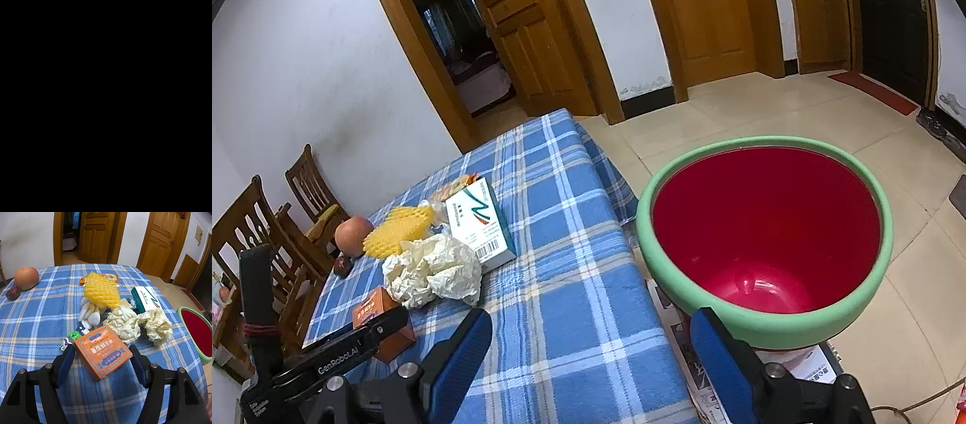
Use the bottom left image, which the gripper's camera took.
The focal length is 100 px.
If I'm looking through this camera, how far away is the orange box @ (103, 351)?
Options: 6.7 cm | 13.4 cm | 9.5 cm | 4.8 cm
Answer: 9.5 cm
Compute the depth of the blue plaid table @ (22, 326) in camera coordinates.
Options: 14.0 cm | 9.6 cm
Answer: 14.0 cm
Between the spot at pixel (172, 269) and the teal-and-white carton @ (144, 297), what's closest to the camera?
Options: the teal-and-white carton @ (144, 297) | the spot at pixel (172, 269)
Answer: the teal-and-white carton @ (144, 297)
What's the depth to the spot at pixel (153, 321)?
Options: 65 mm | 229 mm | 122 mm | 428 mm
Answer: 122 mm
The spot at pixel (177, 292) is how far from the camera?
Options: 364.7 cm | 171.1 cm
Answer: 171.1 cm
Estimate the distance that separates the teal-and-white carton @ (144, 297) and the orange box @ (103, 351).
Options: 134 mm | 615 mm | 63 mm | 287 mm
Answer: 134 mm
